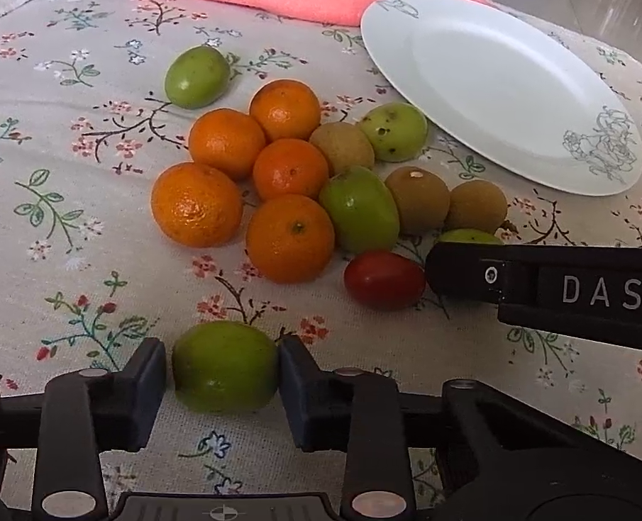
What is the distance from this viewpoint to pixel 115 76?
0.249 meters

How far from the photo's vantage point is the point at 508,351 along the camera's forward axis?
0.204m

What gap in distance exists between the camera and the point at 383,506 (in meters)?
0.065

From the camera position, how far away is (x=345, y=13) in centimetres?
33.0

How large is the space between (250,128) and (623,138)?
0.258m

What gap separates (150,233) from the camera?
0.651ft

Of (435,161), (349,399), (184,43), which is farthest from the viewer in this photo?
(184,43)

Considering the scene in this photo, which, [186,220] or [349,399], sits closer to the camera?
[349,399]

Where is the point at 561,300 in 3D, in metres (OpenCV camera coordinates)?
(0.055, 0.010, 0.112)

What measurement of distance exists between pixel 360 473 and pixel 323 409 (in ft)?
0.105

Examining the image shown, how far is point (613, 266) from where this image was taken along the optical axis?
0.098m

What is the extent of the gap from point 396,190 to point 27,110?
0.177 meters

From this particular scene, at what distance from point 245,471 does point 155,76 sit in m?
0.202

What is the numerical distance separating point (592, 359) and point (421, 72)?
18.9cm

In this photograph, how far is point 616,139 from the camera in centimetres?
31.0

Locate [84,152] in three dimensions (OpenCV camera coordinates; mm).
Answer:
(-104, -48, 215)

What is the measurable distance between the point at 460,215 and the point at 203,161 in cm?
10.8

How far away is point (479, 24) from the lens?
0.365 meters

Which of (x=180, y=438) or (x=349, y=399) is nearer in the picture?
(x=349, y=399)

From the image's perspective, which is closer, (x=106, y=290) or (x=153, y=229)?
(x=106, y=290)

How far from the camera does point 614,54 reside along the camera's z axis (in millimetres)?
435

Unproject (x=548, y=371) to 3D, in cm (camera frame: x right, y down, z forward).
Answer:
(9.5, 4.6, 20.3)

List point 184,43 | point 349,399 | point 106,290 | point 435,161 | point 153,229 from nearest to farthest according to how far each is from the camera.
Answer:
point 349,399, point 106,290, point 153,229, point 435,161, point 184,43
